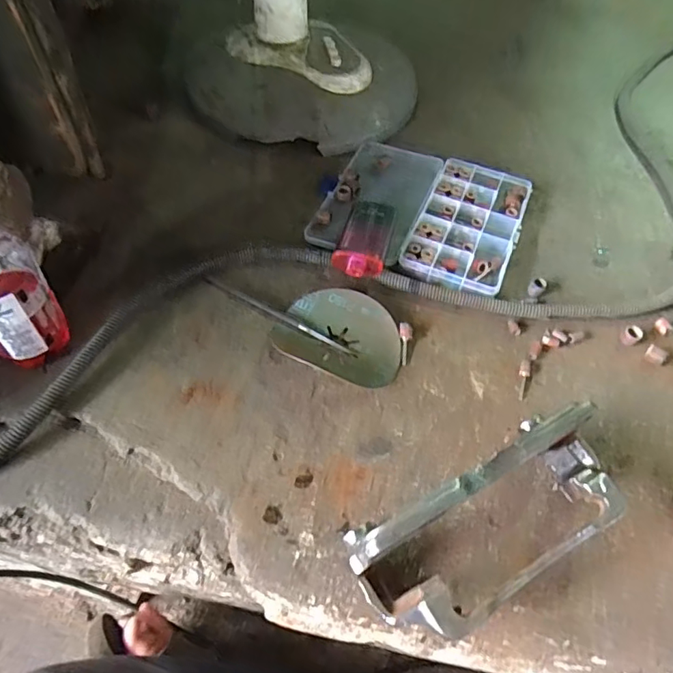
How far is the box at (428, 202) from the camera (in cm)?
55.1
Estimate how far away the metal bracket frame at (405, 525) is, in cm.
34.1
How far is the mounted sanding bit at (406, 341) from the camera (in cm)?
45.8
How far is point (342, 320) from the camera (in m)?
0.453
